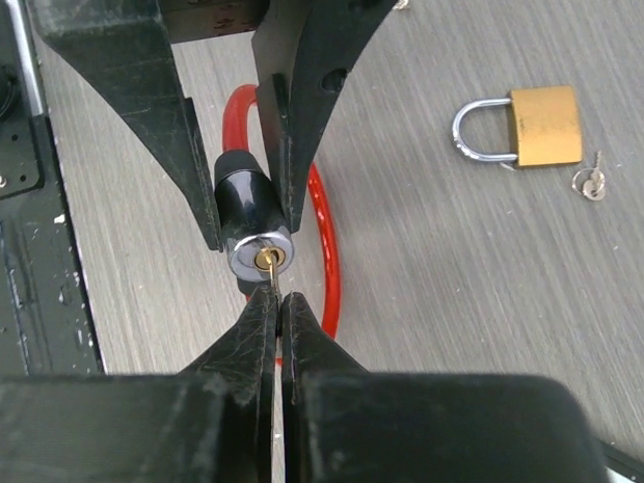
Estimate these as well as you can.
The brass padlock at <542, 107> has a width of 7 centimeters.
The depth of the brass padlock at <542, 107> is 37 centimeters.
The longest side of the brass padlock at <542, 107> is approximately 10 centimeters.
